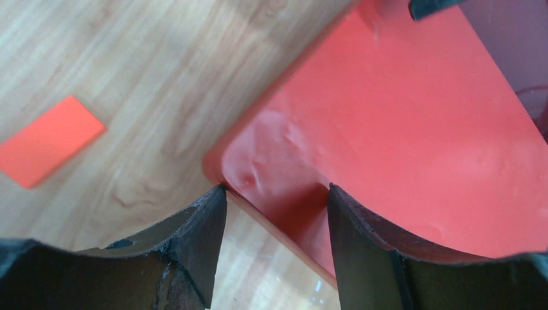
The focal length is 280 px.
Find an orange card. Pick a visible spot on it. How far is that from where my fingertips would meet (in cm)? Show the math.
Where the fingertips would meet: pixel (276, 190), depth ≈ 14.9 cm
Orange card: pixel (48, 139), depth ≈ 14.9 cm
Ahead = object depth - fingertip depth = 14.9 - 14.9 = 0.0 cm
Right of the fingertips ≈ -12.3 cm
Down from the fingertips ≈ -2.7 cm
Distance = √(ahead² + right² + down²) = √(0.0² + (-12.3)² + (-2.7)²) = 12.6 cm
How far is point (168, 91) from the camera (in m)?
0.18
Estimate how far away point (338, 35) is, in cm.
15.6
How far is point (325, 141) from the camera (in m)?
0.15
